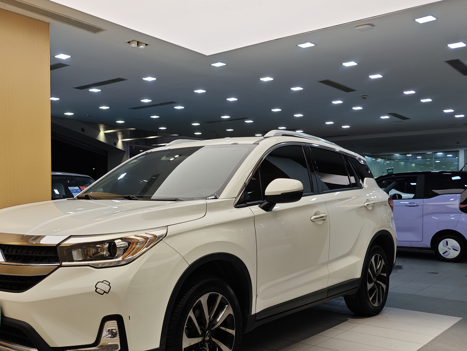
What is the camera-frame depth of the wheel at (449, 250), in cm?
889.5
